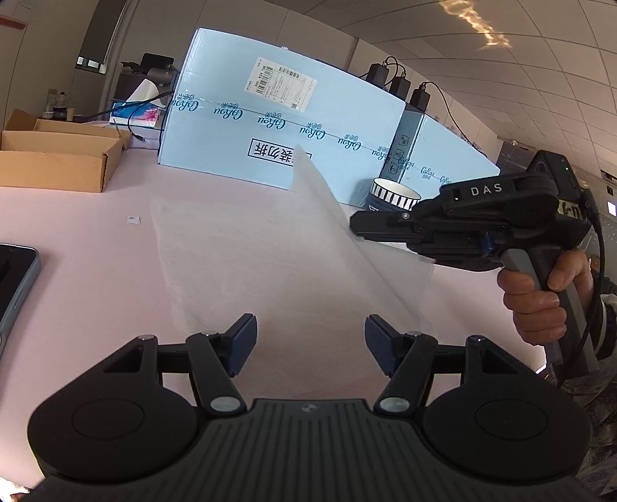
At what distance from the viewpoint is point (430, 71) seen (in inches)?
155.37

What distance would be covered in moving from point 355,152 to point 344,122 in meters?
0.07

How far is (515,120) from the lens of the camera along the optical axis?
3.90m

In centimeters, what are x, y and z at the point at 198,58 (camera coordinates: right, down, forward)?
(-20.3, -35.6, 41.6)

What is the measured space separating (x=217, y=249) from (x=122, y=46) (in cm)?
443.7

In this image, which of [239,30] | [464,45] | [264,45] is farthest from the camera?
[239,30]

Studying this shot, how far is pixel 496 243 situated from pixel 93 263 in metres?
0.30

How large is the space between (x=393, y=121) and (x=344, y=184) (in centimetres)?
19.0

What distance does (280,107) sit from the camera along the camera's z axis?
0.52 meters

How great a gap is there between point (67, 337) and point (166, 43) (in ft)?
14.44

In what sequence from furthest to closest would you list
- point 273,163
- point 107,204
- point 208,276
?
point 273,163 > point 107,204 > point 208,276

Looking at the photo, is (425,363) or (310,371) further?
(310,371)

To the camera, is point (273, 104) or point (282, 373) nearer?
point (282, 373)

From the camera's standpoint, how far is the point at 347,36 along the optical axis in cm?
365.6

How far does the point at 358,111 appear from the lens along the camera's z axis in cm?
56.7

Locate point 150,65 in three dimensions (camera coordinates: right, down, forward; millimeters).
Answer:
(-2091, -2457, 2811)

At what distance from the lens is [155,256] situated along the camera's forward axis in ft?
0.74

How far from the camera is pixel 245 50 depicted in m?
0.44

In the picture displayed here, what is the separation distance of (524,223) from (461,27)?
11.405ft

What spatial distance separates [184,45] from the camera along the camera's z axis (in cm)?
297.4

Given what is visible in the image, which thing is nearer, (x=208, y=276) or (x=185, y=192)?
(x=208, y=276)

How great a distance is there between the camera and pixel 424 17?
2.27 metres

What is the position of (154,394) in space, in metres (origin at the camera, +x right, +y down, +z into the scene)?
(-0.038, 0.035, 0.057)
